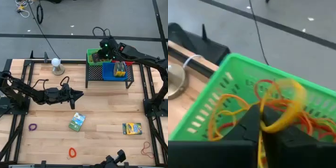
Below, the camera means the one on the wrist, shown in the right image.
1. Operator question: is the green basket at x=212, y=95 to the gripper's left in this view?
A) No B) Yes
B
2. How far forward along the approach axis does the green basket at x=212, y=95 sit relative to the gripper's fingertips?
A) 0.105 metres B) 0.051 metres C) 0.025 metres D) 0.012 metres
B
